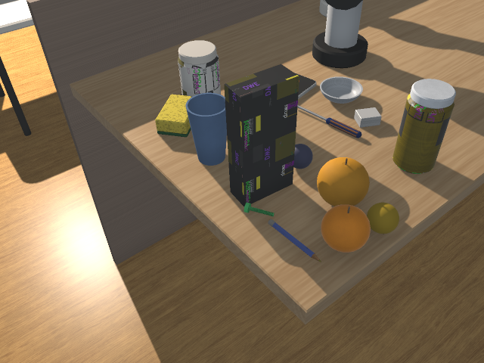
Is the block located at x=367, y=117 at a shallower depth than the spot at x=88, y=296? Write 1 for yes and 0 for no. 1
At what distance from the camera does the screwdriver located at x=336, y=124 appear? 821 mm
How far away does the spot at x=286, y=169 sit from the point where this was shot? 695 mm
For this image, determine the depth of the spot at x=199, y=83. 849 mm
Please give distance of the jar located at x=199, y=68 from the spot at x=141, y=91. 166 mm
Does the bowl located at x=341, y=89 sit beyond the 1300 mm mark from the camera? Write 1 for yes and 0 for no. 0
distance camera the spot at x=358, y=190 643 mm
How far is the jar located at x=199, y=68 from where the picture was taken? 828 mm
